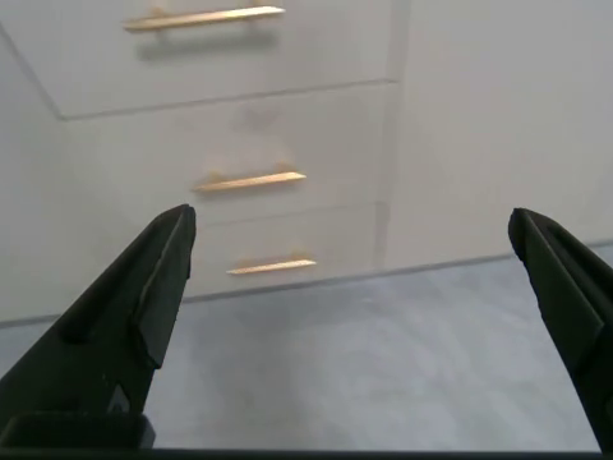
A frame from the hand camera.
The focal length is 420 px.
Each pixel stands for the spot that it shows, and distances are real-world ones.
Operator: How distant is the spot at (515, 364) from the spot at (289, 31)?
Robot: Roughly 75.8 cm.
Operator: Which is farther from the spot the photo was taken from, the spot at (502, 290) or the spot at (294, 150)?
Robot: The spot at (502, 290).
Operator: I wonder if the spot at (515, 364) is further away from the camera than the spot at (469, 47). Answer yes or no.
Robot: Yes.
Operator: Distance from the spot at (502, 290) to the spot at (336, 437)?
Robot: Roughly 48.1 cm.
Operator: Estimate the camera's range to the spot at (336, 437).
Robot: Roughly 78.9 cm.
